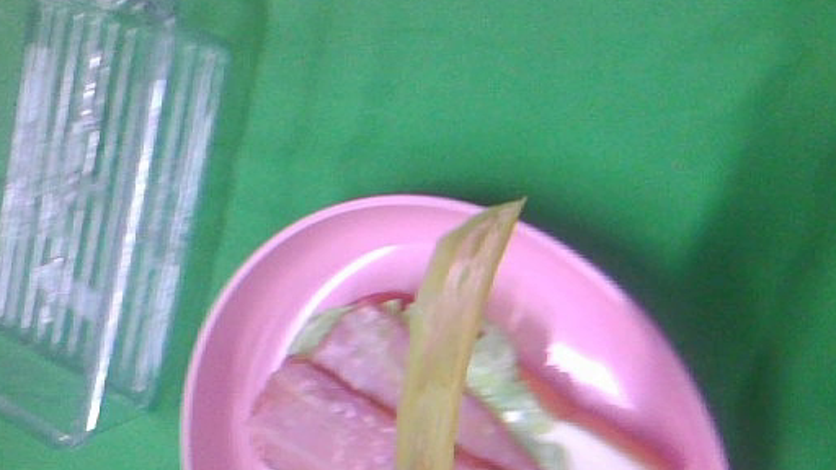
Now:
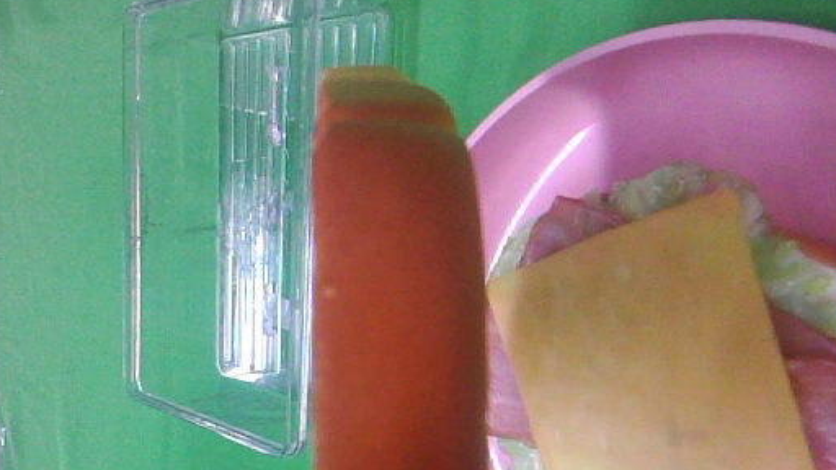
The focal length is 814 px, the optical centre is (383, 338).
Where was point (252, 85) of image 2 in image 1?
[66, 54]
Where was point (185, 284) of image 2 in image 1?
out of view
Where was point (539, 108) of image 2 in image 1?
[362, 219]
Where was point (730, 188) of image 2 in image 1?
[496, 341]
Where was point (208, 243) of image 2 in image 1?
out of view
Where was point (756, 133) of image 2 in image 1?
[521, 292]
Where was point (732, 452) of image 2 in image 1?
out of view
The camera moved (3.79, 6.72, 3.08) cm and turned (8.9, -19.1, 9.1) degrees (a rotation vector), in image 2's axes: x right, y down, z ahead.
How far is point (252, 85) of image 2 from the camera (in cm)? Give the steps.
In image 1: (66, 54)
Lens distortion: small
With the camera's turn undone = (66, 54) rotated by (-8.9, 19.1, -9.1) degrees = (331, 232)
Parallax in y = 232 - 85 = 147 px
Pixels from centre = 232 - 338 = -106 px
Depth = (focal length * move down - pixels from centre * move ahead) / parallax = (814 * 6.72 - (-106) * 3.08) / 147 = (5470.08 - (-326.48)) / 147 = 5796.56 / 147 = 39.4 cm
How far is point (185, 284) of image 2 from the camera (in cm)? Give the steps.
In image 1: out of view, so can't triangulate
Depth: about 44.6 cm
